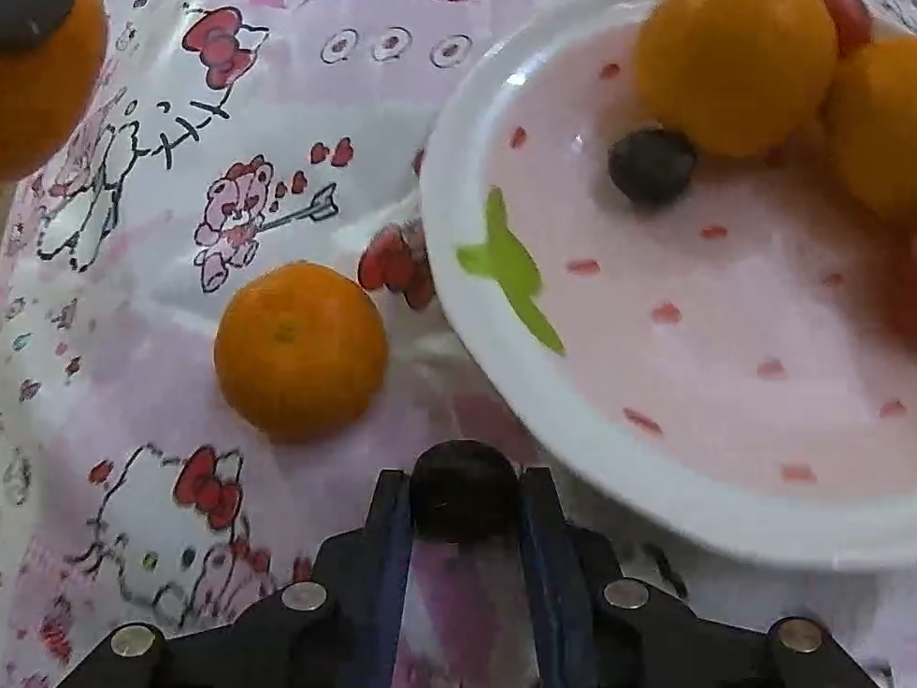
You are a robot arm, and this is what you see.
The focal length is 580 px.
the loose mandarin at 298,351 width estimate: 4 cm
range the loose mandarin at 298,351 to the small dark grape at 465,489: 5 cm
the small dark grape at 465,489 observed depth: 11 cm
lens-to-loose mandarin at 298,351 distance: 13 cm
